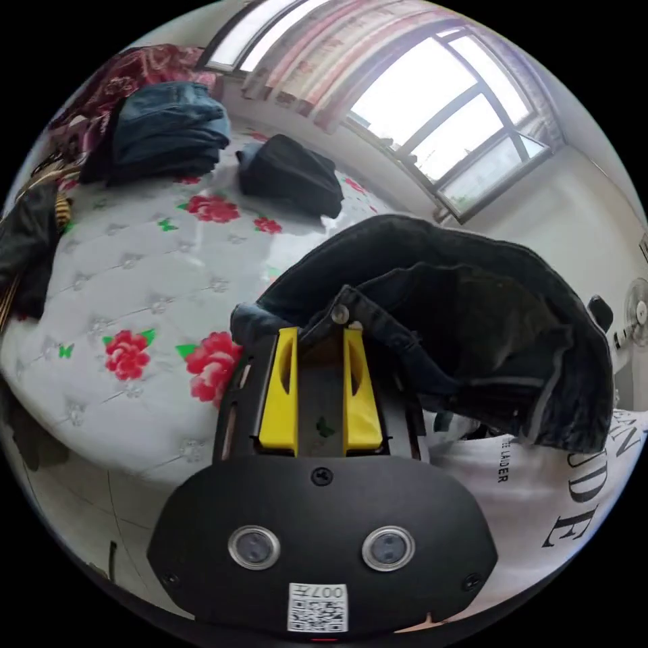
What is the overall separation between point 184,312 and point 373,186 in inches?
81.46

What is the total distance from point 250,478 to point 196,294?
38.7cm

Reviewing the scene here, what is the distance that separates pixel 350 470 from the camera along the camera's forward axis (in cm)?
4.7

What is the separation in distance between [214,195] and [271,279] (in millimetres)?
385

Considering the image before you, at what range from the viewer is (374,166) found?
4.637 ft

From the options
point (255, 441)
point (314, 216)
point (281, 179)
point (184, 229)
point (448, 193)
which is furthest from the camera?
point (448, 193)

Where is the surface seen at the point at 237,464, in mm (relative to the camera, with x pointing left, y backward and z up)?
(28, -47, -43)

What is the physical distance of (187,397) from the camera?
0.808 ft

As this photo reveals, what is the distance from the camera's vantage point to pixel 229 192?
504mm

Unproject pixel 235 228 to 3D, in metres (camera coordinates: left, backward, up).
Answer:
(0.257, -0.455, 0.281)

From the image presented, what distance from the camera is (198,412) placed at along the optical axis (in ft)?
0.808

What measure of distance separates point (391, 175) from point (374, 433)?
2.236 m

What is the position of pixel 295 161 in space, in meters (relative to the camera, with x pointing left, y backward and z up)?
(0.117, -0.538, 0.620)

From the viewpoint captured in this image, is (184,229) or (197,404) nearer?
(197,404)

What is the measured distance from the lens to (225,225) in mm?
440

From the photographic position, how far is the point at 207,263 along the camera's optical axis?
365 mm

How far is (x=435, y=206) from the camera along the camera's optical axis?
5.831 feet

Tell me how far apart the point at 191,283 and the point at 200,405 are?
243 mm

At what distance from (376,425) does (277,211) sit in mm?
719

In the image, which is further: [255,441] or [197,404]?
[197,404]

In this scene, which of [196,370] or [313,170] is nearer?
[196,370]

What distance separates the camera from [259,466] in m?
0.047

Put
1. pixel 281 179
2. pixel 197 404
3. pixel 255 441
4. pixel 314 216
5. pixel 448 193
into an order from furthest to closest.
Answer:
pixel 448 193 > pixel 314 216 > pixel 281 179 > pixel 197 404 > pixel 255 441
